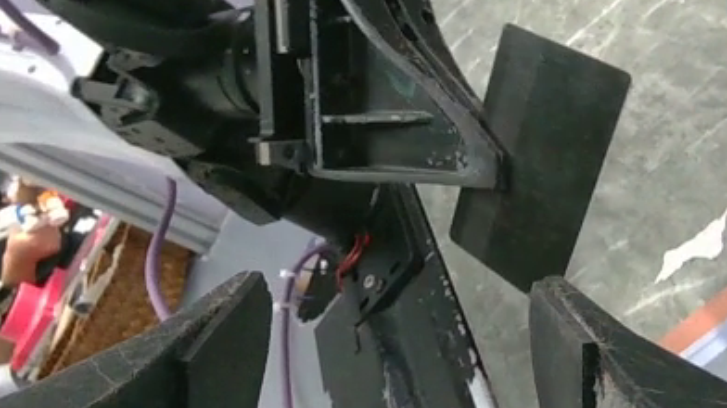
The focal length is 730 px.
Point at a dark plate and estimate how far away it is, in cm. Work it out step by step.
Position in the image: (540, 154)
Edges: (493, 271), (570, 48)
Span in pixels = √((570 - 493)² + (271 - 48)²) = 236 px
Physical span ≈ 8.3 cm
Depth = focal length × physical span / span in pixels = 730 × 8.3 / 236 = 25.7 cm
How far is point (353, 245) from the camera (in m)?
0.53
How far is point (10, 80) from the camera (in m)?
0.43
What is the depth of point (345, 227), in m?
0.53
